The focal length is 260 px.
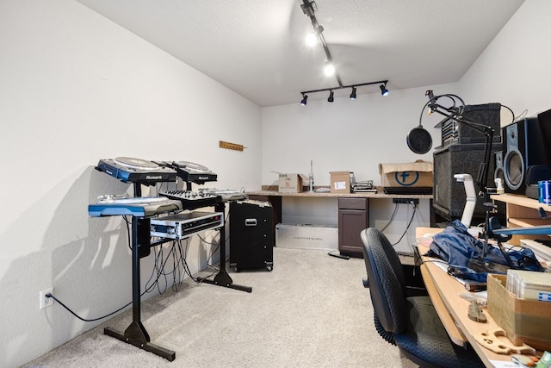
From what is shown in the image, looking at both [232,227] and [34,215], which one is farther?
[232,227]

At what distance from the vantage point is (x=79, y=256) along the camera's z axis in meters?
1.91

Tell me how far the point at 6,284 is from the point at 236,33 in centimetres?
247

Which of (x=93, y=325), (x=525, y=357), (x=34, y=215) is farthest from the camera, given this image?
(x=93, y=325)

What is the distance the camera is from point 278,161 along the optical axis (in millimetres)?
4699

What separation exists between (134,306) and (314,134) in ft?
11.7

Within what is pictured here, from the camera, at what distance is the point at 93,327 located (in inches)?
78.8

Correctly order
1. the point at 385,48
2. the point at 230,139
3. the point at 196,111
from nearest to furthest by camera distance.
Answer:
1. the point at 385,48
2. the point at 196,111
3. the point at 230,139

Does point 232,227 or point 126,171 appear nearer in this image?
point 126,171

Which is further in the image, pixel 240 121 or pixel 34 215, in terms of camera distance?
pixel 240 121

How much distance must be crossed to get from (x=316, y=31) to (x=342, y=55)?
2.36 ft

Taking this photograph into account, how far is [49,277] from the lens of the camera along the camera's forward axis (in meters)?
1.74

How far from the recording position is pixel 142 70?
7.96 ft

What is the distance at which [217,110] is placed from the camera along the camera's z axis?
3.50 metres

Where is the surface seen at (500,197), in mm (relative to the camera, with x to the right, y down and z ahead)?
(1393, 85, 1579)

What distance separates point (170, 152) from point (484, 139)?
281 cm

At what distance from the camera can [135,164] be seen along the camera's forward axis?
1.94 metres

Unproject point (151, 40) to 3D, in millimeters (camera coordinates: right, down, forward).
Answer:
(-1191, -1378, 2461)

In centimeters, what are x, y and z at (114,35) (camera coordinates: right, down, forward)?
(-136, -126, 217)

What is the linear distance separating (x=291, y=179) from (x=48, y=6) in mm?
3110

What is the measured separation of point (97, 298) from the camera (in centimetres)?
204

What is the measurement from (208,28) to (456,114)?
2.06 meters

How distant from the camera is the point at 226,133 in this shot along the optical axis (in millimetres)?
3715
